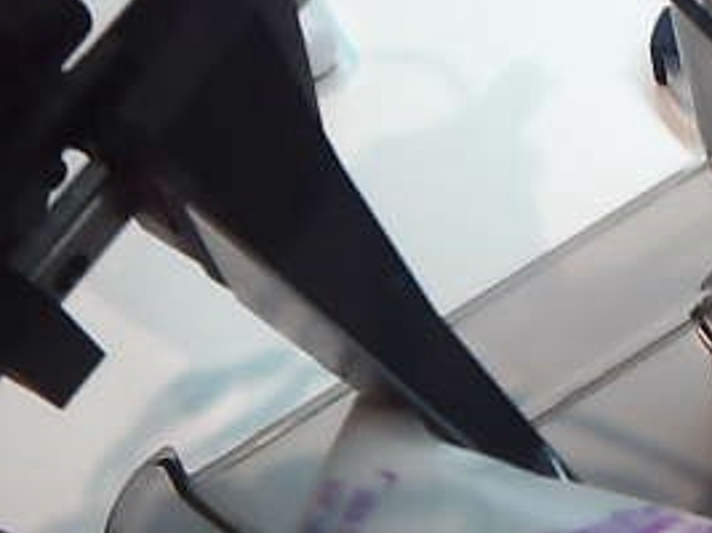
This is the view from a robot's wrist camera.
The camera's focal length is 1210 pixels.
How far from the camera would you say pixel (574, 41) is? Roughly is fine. About 380 mm.
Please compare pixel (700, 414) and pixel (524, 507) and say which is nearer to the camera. Pixel (524, 507).
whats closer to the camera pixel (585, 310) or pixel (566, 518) Pixel (566, 518).
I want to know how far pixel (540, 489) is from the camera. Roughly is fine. About 153 mm.
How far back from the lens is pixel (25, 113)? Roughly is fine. About 165 mm.
